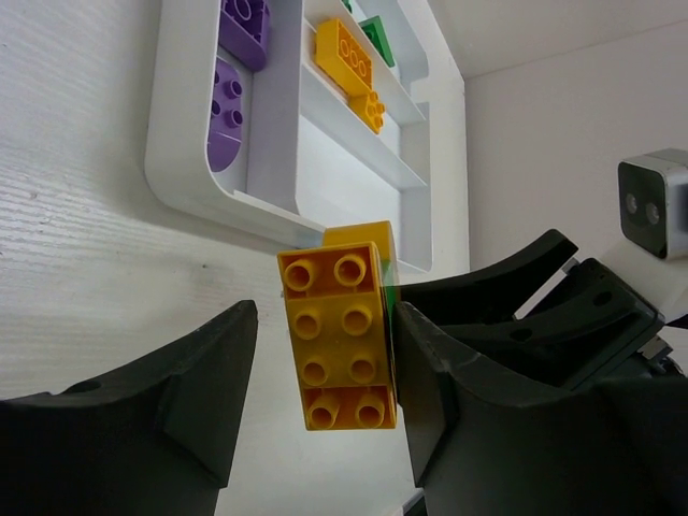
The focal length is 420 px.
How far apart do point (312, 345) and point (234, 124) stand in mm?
135

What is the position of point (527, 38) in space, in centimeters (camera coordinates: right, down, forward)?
(33.4, -41.7, 76.8)

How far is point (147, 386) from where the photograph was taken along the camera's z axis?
7.4 cm

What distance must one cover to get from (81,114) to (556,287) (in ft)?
0.765

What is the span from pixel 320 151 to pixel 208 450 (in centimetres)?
27.3

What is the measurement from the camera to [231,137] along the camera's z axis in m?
0.221

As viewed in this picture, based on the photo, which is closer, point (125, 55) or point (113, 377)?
point (113, 377)

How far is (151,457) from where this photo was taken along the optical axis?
0.069 m

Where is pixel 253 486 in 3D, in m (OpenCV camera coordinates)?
(-0.056, 0.133, 0.250)

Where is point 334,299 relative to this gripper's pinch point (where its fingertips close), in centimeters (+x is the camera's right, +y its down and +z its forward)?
(0.2, -0.5, -1.6)

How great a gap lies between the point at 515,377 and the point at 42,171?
17.8cm

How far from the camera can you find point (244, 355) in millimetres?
133

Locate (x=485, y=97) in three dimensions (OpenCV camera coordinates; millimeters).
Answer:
(289, -345, 866)

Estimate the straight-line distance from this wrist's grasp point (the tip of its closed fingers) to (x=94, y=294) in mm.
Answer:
102

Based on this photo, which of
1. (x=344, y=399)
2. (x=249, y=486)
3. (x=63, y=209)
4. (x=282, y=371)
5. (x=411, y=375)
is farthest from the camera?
(x=282, y=371)

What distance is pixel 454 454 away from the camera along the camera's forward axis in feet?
0.251

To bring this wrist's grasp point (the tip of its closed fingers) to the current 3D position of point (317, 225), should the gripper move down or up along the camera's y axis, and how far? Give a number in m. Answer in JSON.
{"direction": "up", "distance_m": 0.039}

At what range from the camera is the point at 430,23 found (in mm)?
657

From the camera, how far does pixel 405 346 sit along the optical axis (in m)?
0.126

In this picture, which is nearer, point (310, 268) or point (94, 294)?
point (310, 268)

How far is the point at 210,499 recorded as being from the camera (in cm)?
10.0

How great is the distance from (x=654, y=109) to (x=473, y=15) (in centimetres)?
35.1

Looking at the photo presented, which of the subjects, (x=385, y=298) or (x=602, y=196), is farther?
(x=602, y=196)

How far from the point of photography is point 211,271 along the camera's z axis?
0.232 meters

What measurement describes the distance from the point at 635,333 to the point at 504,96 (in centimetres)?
81.1

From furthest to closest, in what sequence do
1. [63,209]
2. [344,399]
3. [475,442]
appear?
[63,209], [344,399], [475,442]

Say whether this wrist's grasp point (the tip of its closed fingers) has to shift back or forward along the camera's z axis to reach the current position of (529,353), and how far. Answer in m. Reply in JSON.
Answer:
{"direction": "forward", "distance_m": 0.021}
